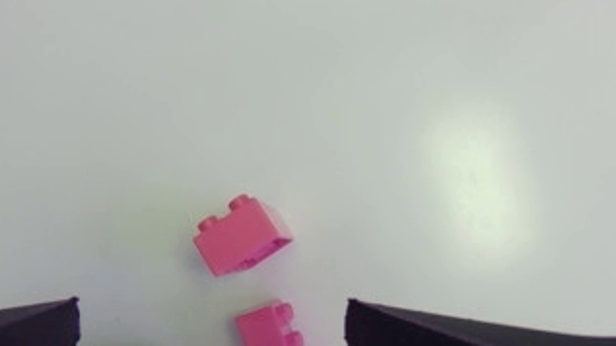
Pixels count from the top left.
[request] Give me the range from the camera to the point at (465, 191).
[reply] The camera is 9.1 inches from the point at (465, 191).
[request] From where this photo was taken, how far away is the point at (296, 2)?
[reply] It's roughly 10.1 inches from the lens.
[request] Can you tell if the point at (381, 35) is more than 20 inches away from the camera?
[reply] no
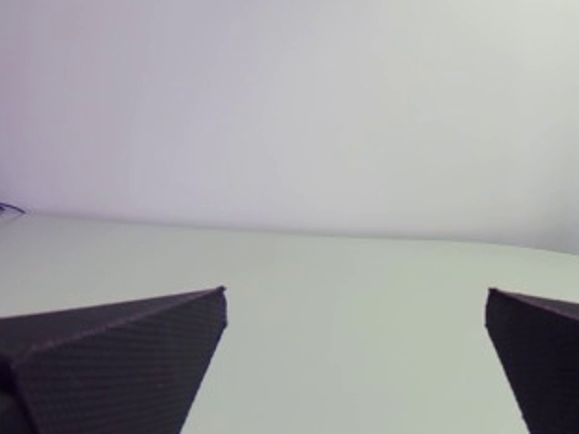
[request] Give me the range from the camera to the point at (32, 125).
[reply] The camera is 36.0 inches from the point at (32, 125).
[request] From where this photo was taken, how far away is the point at (358, 326)?
[reply] It's roughly 18.6 inches from the lens.
[request] Can you tell if the point at (129, 399) is more than 1 inch away from the camera?
[reply] yes
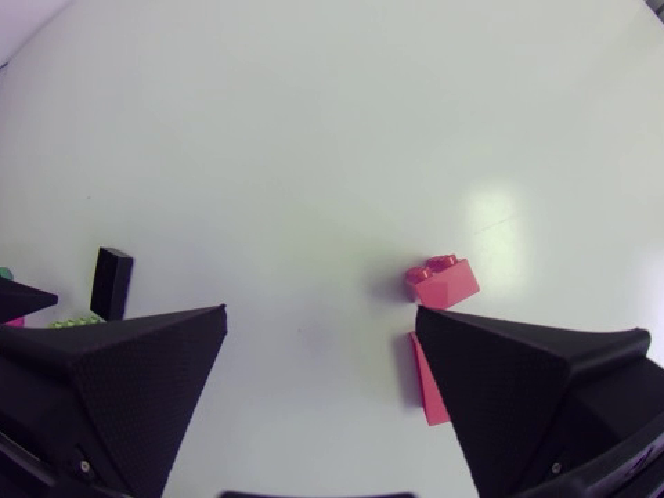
[request] Give me the range from the camera to the point at (249, 349).
[reply] The camera is 9.1 inches from the point at (249, 349).
[request] From where this photo was taken, how far away is the point at (321, 168)?
[reply] It's roughly 9.0 inches from the lens.
[request] Can you tell if the point at (130, 191) is more than 6 inches away from the camera?
[reply] yes
